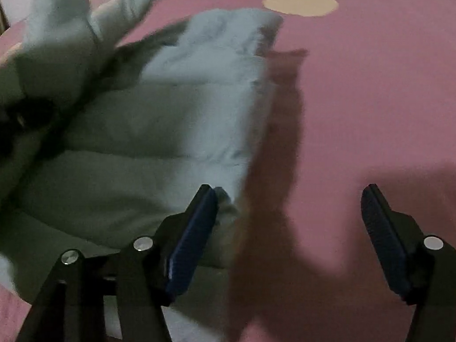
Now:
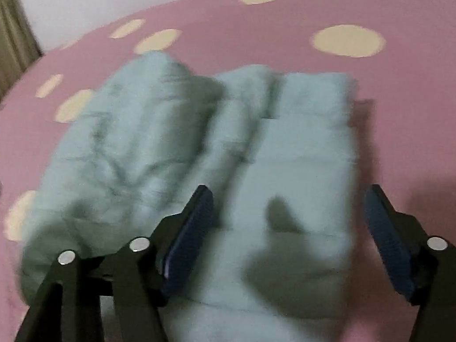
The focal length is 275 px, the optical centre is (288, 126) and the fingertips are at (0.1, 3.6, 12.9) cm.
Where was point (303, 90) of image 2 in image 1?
[219, 23]
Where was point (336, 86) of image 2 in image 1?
[255, 19]
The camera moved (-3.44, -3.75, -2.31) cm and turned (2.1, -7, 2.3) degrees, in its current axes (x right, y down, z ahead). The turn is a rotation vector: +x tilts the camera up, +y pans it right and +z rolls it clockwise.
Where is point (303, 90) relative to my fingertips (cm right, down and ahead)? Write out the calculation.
Match in image 1: (219, 23)
Lens distortion: too large to triangulate
Depth by eye ≈ 22.8 cm
Right of the camera = (x - centre x) × depth / focal length = (303 - 288) × 22.8 / 275 = 1.2 cm
Down from the camera = (y - centre y) × depth / focal length = (90 - 126) × 22.8 / 275 = -3.0 cm
From the fingertips = (right, down, depth) - fingertips = (1.2, -3.0, 22.8) - (0.1, 3.6, 12.9) = (1.1, -6.6, 9.9) cm
Between the fingers? no
